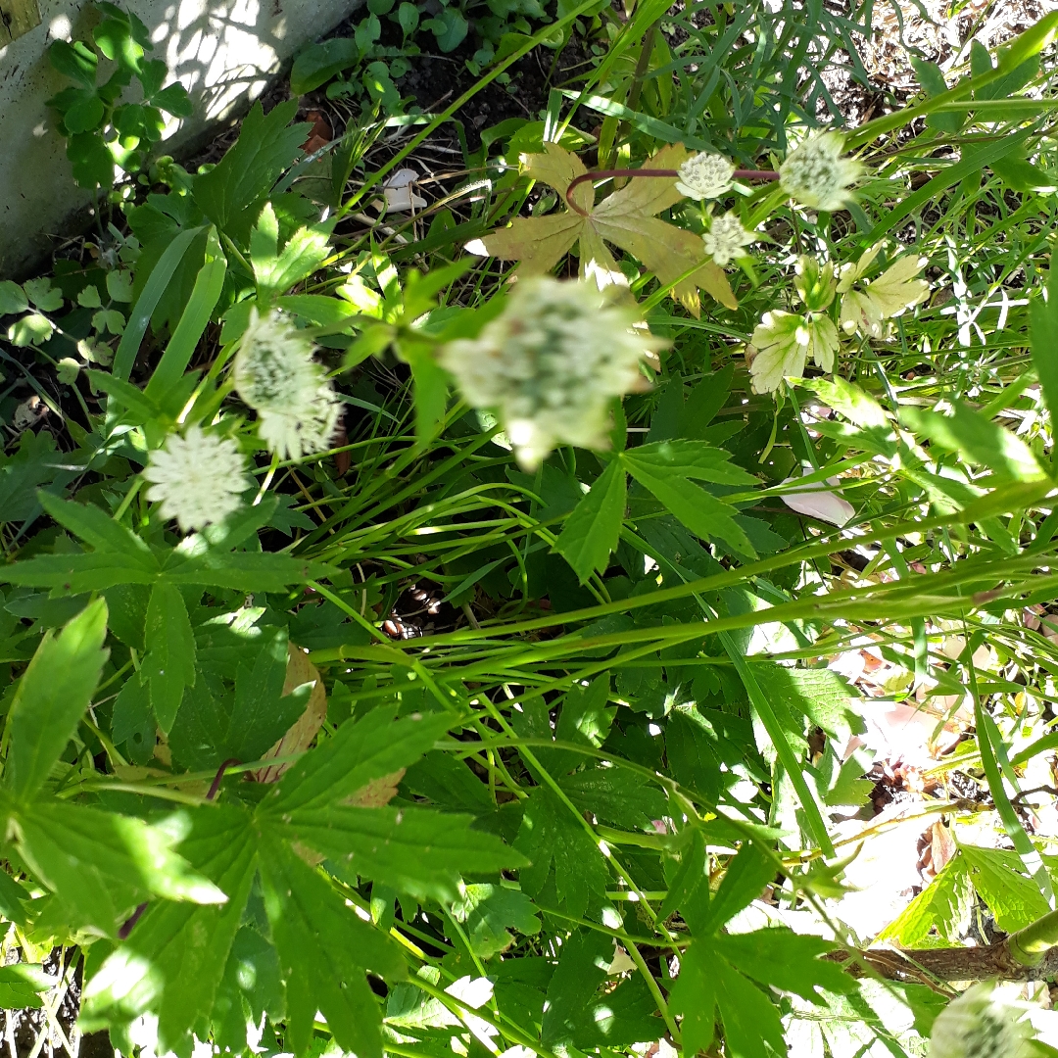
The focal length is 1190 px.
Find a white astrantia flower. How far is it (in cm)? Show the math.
Pixel: (553, 365)
Opposite edges: (471, 404), (636, 320)
Apparent size = √((636 - 471)² + (404 - 320)²) = 185 px
Physical size ≈ 3.1 cm
Depth = focal length × physical size / apparent size = 1190 × 3.1 / 185 = 19.9 cm
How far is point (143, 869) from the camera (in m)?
0.241
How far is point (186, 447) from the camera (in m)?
0.264
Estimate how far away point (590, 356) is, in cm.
20.0
